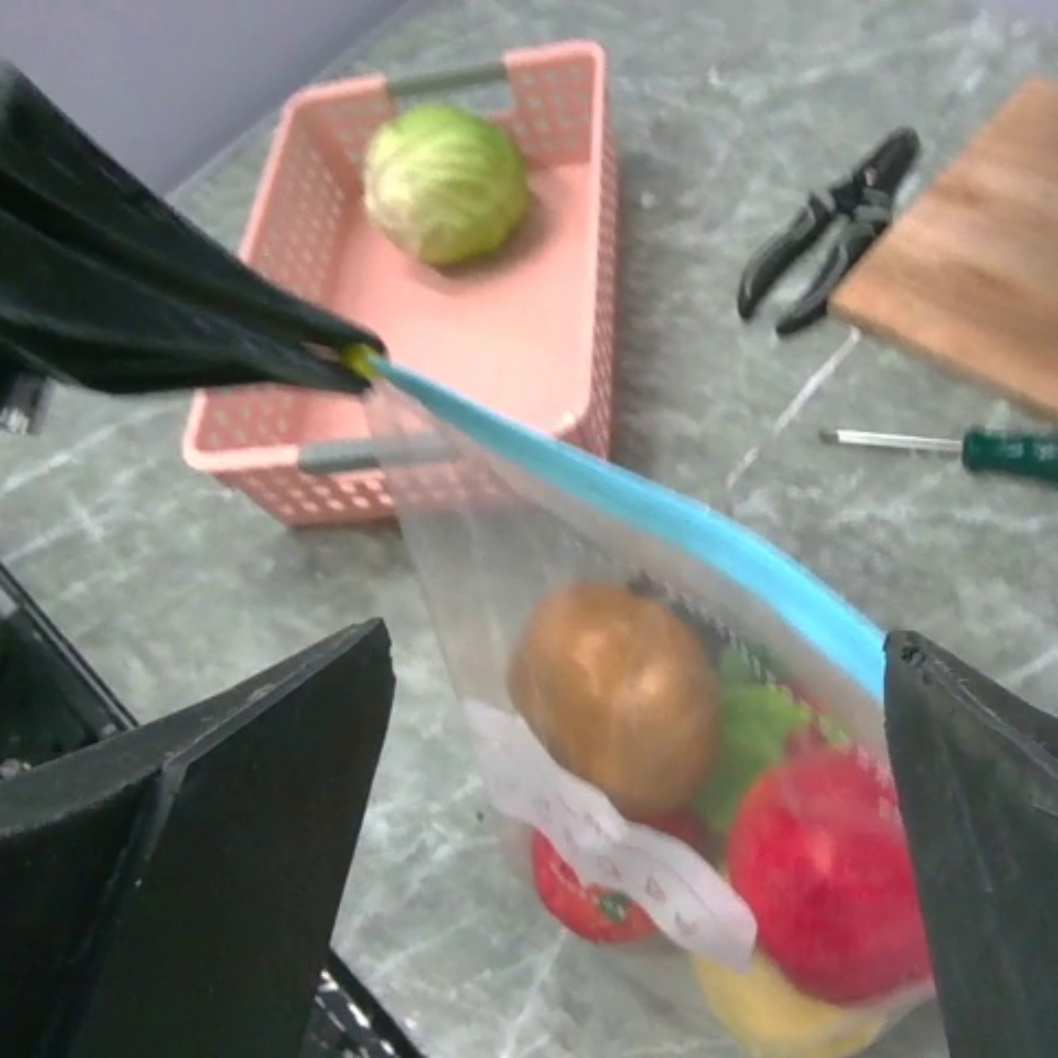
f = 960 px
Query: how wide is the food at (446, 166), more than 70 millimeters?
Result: yes
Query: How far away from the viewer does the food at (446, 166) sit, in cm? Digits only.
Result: 55.5
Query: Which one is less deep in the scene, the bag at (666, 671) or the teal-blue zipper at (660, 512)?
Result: teal-blue zipper
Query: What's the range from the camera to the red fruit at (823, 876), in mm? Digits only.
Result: 249
